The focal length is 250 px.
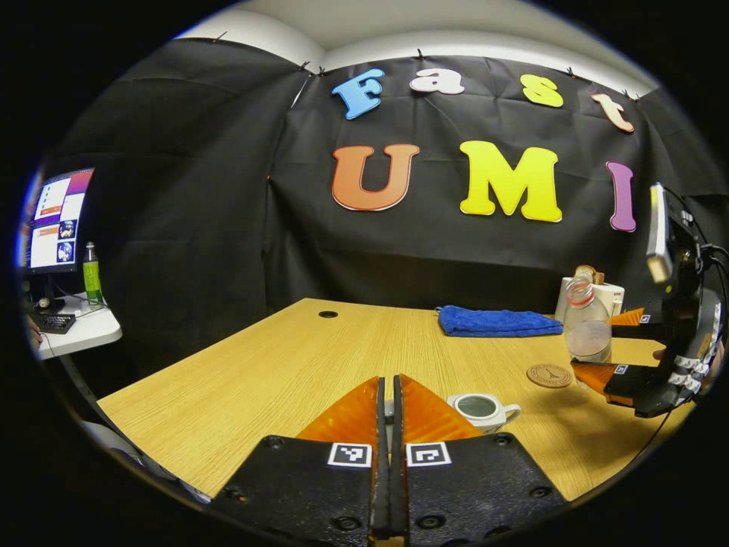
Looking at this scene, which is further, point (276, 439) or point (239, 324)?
point (239, 324)

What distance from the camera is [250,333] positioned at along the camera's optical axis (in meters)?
0.457

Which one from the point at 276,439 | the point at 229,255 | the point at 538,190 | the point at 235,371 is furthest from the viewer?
the point at 229,255

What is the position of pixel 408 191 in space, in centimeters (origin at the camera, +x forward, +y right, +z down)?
(72.4, 13.4, -29.9)

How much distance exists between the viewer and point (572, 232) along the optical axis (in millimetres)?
547

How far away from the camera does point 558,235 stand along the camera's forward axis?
0.567 m

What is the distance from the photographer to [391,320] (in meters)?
0.608

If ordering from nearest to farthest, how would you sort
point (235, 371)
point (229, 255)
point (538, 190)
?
point (235, 371) < point (538, 190) < point (229, 255)

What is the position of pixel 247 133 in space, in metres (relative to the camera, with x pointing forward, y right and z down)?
(0.695, -0.462, -0.598)

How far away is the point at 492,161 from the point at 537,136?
24.4 centimetres

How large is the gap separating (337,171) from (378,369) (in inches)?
29.34

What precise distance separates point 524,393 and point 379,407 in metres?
0.286

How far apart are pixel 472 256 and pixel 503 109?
2.194 ft

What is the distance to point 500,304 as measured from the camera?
0.654 m

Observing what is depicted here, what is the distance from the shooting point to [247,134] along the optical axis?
697 mm

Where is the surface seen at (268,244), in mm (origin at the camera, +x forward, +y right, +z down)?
(851, -360, -123)

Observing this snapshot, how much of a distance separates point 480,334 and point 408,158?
656 mm

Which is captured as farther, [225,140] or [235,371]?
[225,140]

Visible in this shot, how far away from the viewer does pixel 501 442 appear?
0.181ft

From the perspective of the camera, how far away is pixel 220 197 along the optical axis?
679 mm

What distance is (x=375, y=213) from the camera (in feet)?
2.479

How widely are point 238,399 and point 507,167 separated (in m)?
0.912

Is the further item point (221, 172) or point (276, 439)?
point (221, 172)
